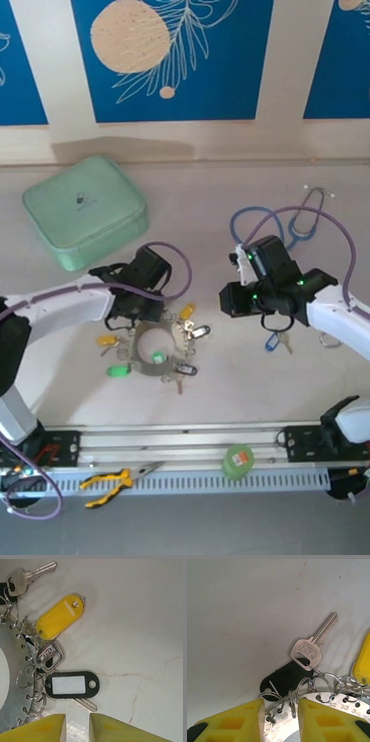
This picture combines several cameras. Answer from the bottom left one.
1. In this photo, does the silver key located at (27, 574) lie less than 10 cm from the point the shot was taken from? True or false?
false
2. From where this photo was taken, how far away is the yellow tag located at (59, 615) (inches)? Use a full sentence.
The camera is separated from the yellow tag located at (59, 615) by 8.2 in.
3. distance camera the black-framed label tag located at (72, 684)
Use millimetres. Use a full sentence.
The camera is separated from the black-framed label tag located at (72, 684) by 210 mm.
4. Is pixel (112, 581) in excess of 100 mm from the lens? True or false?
true
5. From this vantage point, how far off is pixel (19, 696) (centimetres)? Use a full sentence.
The z-distance from the camera to pixel (19, 696) is 22.6 cm.
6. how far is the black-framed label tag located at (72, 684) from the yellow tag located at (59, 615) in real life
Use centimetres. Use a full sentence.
The yellow tag located at (59, 615) and the black-framed label tag located at (72, 684) are 5.9 cm apart.
